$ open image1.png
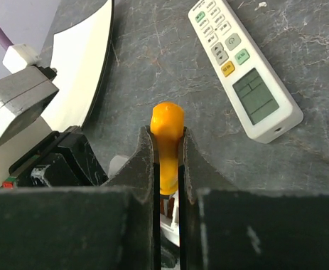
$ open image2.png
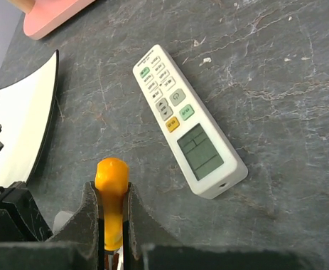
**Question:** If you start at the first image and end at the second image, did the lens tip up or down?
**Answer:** up

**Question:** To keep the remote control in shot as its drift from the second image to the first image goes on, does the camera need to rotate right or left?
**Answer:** right

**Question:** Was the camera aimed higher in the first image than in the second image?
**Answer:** no

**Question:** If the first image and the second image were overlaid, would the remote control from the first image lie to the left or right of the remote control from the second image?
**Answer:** right

